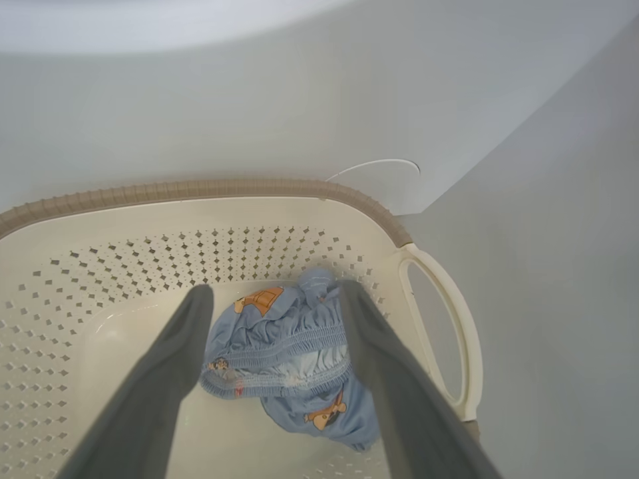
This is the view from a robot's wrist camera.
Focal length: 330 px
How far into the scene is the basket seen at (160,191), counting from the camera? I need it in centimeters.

roughly 22.4cm

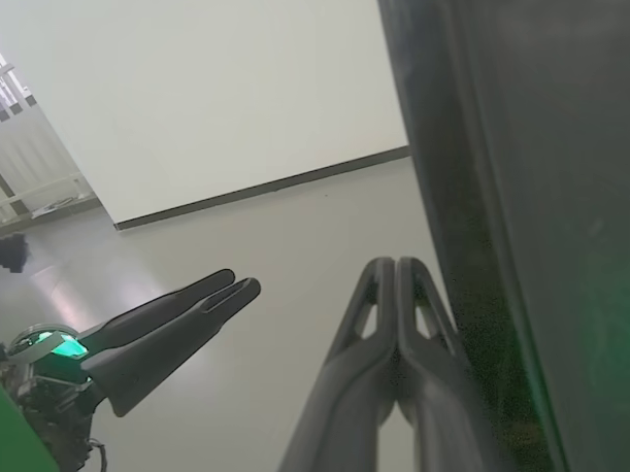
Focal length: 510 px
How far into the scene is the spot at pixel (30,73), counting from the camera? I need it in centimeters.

roughly 234.3cm

